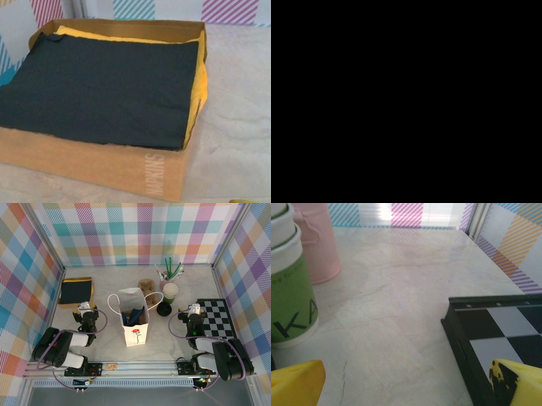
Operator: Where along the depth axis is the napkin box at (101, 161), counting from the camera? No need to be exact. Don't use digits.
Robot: seventeen centimetres
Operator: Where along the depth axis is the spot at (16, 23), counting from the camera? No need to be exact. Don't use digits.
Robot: forty centimetres
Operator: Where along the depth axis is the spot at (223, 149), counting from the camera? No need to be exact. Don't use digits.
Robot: twenty-three centimetres
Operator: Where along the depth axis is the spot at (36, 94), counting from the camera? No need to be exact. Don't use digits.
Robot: twenty-five centimetres
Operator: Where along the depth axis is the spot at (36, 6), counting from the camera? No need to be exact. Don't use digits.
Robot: forty-four centimetres
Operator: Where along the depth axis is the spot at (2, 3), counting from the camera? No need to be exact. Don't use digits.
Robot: thirty-seven centimetres
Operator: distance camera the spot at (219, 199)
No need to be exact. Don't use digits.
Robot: nineteen centimetres
